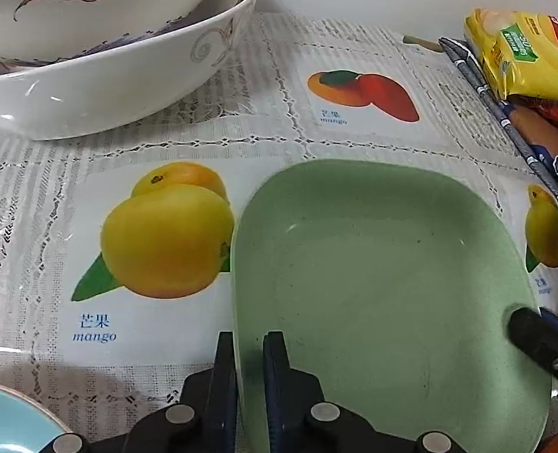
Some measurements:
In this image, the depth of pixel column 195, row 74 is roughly 5.9 inches.
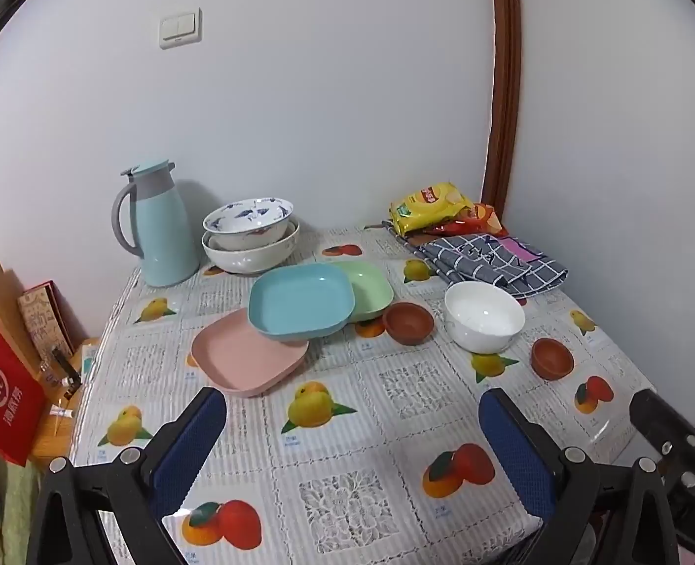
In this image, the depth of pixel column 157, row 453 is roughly 2.4 inches.
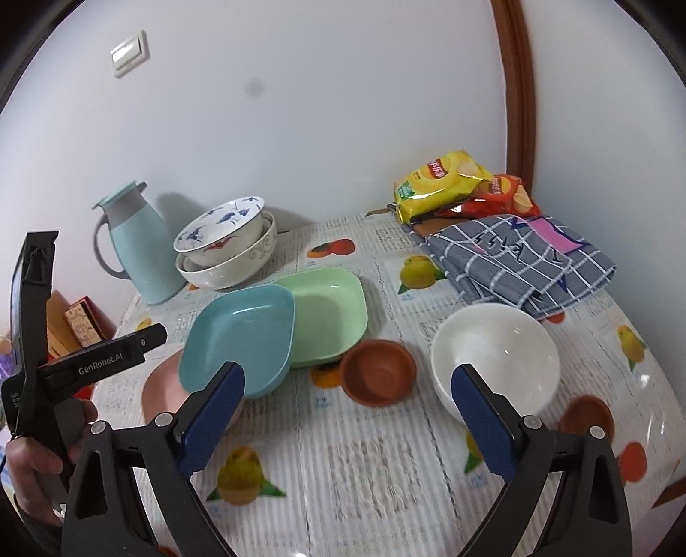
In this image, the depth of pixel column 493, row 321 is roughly 9.1 inches.
